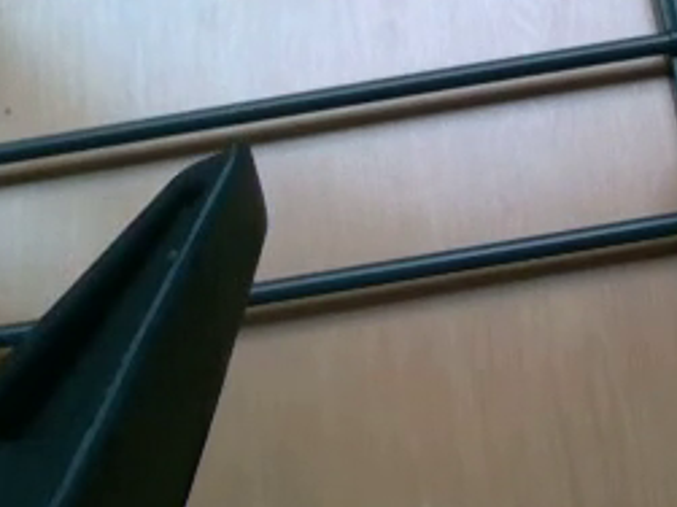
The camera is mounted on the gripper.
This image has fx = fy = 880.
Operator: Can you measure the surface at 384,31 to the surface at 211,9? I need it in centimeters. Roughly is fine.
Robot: approx. 17 centimeters
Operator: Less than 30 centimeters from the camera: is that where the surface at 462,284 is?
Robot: nope
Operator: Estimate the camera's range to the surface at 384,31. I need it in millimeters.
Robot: approx. 805 millimeters
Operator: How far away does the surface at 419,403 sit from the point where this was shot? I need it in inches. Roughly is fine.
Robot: approx. 28 inches
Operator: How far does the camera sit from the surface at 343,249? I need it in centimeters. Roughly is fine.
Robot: approx. 76 centimeters
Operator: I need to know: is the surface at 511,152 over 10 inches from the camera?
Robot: yep
